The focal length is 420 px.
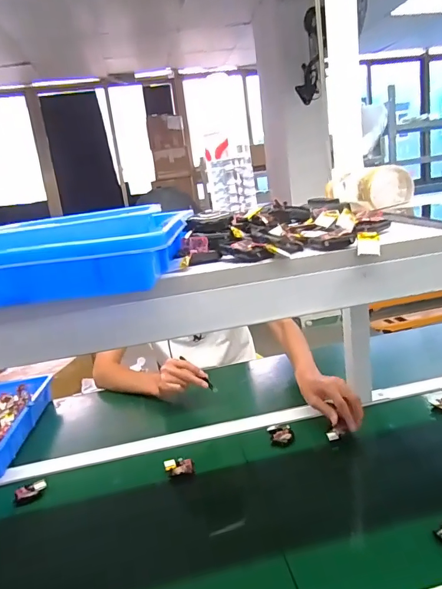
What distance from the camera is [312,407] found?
0.814 meters

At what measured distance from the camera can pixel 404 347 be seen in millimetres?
1192

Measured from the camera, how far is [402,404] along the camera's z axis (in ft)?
2.820

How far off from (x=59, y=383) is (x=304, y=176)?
1.902 meters

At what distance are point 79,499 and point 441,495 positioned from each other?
0.595m

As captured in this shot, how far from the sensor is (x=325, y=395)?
803mm

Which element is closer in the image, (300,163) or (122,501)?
(122,501)

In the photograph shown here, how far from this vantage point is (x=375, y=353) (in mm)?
1317

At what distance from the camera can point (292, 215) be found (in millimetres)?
445

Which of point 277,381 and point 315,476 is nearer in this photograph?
point 315,476

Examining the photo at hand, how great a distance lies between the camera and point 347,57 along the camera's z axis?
0.735 meters

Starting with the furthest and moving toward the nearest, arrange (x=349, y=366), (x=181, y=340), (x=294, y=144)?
1. (x=294, y=144)
2. (x=181, y=340)
3. (x=349, y=366)

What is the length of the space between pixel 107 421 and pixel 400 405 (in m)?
0.662

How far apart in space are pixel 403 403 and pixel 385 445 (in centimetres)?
12.8

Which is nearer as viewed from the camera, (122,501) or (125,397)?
(122,501)

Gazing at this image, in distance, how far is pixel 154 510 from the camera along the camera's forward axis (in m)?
0.767

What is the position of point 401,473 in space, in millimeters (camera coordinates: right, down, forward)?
(308, 306, 720)

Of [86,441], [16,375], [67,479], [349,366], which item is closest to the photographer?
[67,479]

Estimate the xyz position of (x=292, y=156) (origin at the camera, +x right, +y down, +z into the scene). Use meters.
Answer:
(0.441, -0.857, 2.619)

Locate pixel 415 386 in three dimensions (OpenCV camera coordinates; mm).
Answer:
(388, 184, 842)

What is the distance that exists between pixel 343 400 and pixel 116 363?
0.618m

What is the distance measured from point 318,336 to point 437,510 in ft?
2.694

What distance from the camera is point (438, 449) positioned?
0.676m
